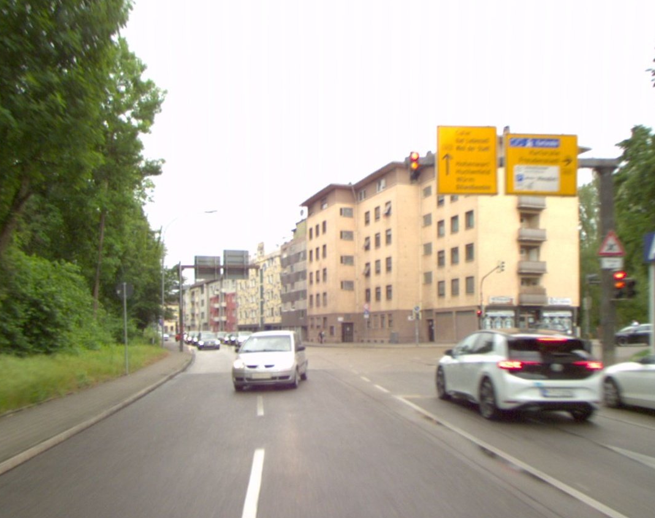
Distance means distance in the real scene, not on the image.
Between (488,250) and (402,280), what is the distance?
1002cm

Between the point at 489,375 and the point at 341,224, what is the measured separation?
184 feet

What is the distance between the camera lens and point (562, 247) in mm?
51883

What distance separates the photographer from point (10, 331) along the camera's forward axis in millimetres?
16641

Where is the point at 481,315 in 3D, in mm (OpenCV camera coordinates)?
(13158, 5032, 48094)

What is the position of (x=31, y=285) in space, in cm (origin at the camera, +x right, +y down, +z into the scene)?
(-1046, 97, 1940)

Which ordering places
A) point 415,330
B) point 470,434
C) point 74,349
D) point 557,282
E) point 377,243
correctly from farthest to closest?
1. point 377,243
2. point 415,330
3. point 557,282
4. point 74,349
5. point 470,434

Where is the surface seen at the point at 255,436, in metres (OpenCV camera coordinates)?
(-1.14, 2.82, 8.54)

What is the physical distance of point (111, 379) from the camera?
1710 cm

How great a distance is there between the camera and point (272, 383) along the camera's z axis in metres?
13.7

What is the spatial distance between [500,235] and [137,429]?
44.3m

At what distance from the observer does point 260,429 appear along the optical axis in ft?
29.9

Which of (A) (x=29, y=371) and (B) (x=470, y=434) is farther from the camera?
(A) (x=29, y=371)

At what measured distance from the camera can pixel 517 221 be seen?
1980 inches

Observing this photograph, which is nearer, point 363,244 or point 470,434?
point 470,434

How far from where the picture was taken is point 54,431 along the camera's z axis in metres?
8.78

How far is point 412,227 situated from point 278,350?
42.0 m

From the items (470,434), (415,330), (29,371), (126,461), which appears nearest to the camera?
(126,461)

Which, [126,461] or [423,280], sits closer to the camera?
[126,461]

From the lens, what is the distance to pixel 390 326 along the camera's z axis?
57427 millimetres

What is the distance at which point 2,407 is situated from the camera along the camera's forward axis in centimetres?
970

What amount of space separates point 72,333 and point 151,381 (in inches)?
226

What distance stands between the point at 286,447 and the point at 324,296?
6054 centimetres
